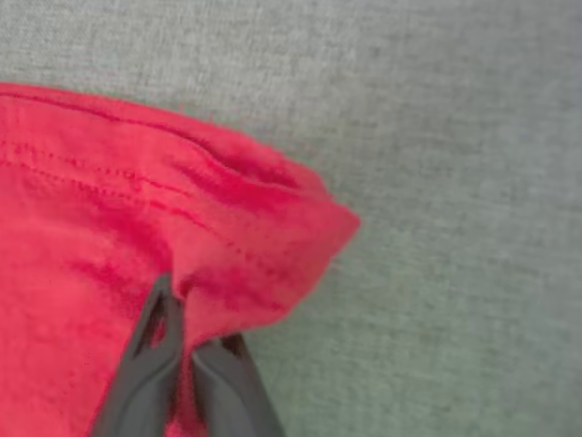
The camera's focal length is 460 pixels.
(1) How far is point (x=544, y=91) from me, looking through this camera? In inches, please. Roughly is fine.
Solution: It's 5 in away.
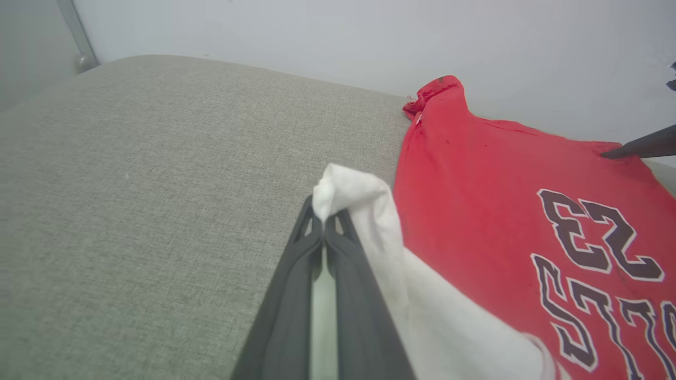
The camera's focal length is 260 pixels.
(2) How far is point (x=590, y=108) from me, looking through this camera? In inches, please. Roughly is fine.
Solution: It's 20 in away.
